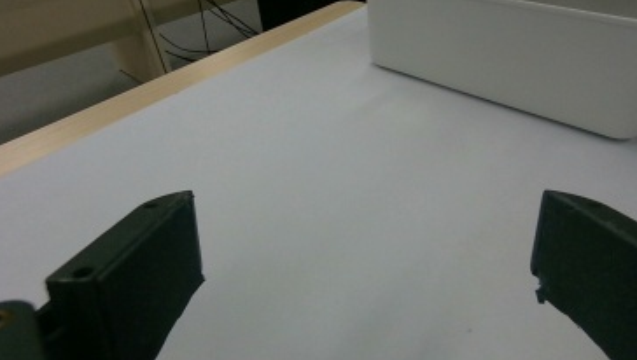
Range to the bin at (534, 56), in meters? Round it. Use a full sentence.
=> Seen from the camera, the bin at (534, 56) lies at a depth of 0.30 m.
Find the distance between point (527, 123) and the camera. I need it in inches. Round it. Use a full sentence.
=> The camera sees point (527, 123) at a depth of 13 in.
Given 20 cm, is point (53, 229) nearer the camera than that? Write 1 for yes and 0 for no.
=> 0
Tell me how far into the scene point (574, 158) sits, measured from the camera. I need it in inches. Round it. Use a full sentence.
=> The distance from the camera to point (574, 158) is 12 in.
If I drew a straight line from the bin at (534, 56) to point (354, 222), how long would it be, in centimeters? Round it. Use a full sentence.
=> The direct distance between the bin at (534, 56) and point (354, 222) works out to 21 cm.
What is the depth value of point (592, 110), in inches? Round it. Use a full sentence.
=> Point (592, 110) is at a depth of 12 in.
